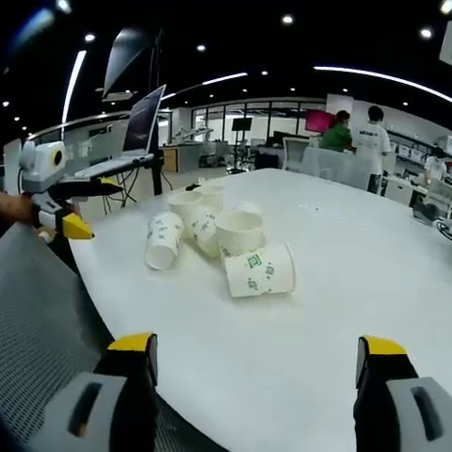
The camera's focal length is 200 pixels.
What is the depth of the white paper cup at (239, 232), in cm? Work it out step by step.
True span ≈ 6.3 cm
Opposite edges: (216, 235), (262, 231)
Span in the image = √((262 − 216)² + (235 − 231)²) = 46 px
Distance from the camera = focal length × true span ÷ span in the image = 200 × 6.3 ÷ 46 = 27.4 cm
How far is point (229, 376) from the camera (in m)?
0.17
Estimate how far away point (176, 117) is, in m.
4.45
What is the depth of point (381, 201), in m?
0.84
